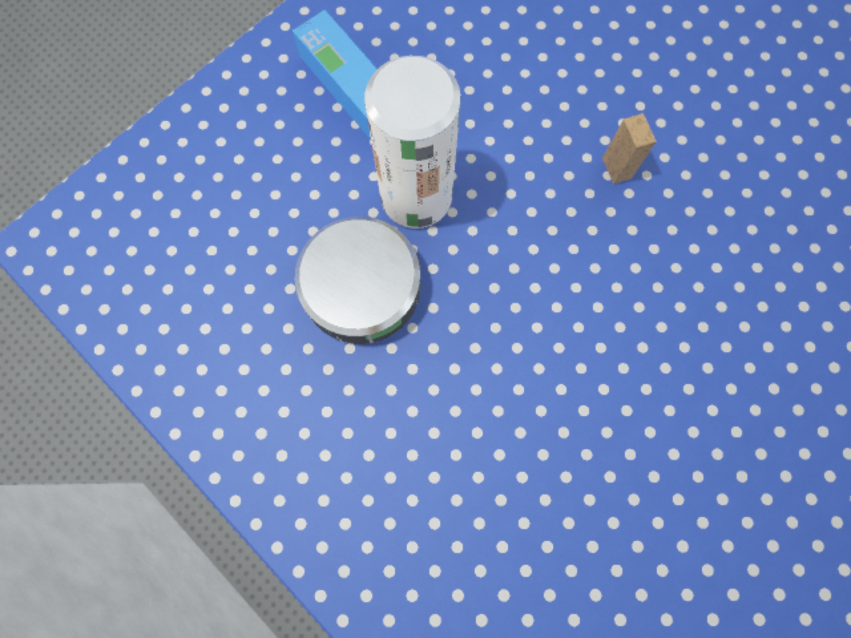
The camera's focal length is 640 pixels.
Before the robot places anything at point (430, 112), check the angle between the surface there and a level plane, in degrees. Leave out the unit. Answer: 0
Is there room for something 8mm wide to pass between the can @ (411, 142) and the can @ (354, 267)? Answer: yes
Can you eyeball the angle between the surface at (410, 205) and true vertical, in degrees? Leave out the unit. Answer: 0
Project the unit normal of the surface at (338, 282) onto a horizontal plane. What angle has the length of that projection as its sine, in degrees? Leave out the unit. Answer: 0
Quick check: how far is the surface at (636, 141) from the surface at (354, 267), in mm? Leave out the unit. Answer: 208
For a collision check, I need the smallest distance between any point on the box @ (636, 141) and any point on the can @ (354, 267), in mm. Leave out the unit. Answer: 162
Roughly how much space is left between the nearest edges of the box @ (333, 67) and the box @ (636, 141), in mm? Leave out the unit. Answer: 155
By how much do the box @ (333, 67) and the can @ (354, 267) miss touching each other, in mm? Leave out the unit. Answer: 75
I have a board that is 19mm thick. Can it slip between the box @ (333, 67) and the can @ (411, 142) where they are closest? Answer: yes
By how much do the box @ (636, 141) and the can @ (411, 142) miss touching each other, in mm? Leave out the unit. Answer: 118
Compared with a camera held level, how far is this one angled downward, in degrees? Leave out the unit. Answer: 76
